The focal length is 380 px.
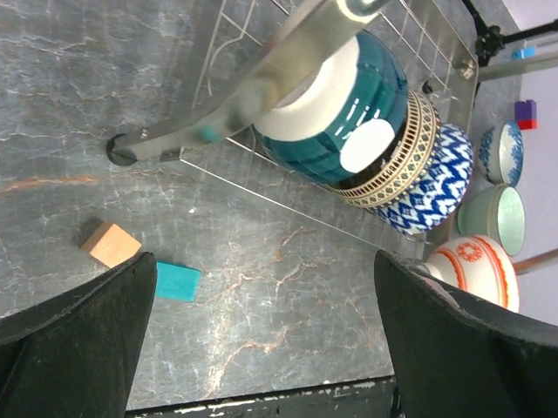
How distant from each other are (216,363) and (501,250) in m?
0.28

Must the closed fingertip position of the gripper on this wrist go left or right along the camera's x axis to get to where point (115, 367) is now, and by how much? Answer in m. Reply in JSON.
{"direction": "left", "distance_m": 0.041}

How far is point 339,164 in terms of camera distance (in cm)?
25.4

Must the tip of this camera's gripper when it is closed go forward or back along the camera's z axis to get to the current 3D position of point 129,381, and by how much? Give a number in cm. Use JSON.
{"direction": "back", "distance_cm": 3.1}

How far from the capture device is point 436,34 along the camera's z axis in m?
0.57

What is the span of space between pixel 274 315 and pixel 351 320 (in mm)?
130

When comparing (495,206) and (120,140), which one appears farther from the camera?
(495,206)

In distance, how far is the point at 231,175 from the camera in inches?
13.29

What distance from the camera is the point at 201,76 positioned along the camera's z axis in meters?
0.31

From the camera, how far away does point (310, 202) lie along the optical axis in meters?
0.41

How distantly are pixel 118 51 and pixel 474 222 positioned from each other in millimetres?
559

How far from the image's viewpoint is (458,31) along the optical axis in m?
0.62

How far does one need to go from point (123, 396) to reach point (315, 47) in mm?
133

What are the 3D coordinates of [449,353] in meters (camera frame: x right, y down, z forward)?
(0.039, 0.034, 0.087)

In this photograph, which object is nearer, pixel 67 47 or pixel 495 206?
pixel 67 47

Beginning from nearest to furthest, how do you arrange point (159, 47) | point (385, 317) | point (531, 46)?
point (385, 317), point (159, 47), point (531, 46)

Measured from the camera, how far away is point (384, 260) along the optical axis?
13.3 cm

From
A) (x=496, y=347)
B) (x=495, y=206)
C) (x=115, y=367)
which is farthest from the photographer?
(x=495, y=206)

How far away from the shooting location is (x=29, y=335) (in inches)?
2.73

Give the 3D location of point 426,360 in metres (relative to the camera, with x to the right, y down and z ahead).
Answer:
(0.039, 0.040, 0.100)

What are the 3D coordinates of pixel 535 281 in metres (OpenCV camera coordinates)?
(0.510, 0.145, 0.757)

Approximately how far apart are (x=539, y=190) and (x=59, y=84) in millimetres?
874

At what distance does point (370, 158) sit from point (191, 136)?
12.7 centimetres

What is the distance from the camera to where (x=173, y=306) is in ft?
1.00

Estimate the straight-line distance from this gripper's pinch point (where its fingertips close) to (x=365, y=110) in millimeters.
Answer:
131

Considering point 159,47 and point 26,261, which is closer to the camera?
point 26,261

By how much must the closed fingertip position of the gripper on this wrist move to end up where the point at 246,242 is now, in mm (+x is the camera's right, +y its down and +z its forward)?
(-24, 12, 201)
